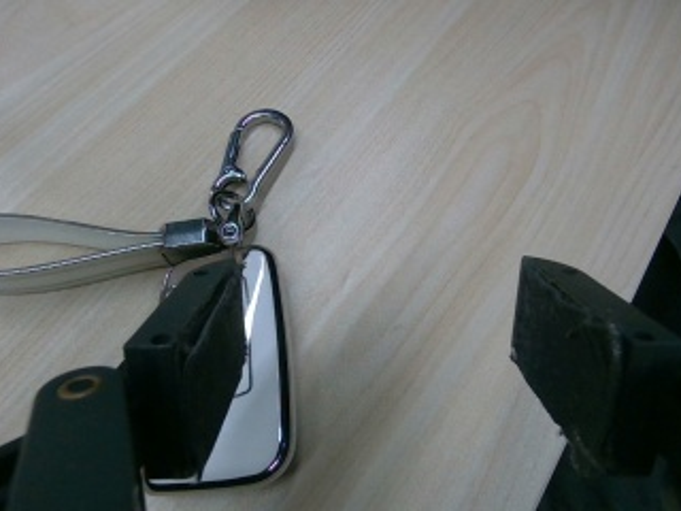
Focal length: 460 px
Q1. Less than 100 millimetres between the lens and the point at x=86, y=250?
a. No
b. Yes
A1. a. No

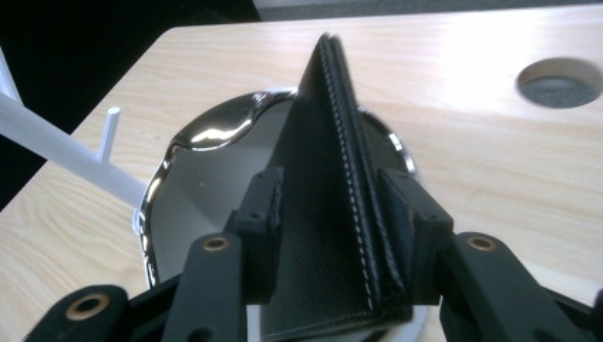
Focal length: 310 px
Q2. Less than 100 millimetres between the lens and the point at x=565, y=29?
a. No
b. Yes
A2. a. No

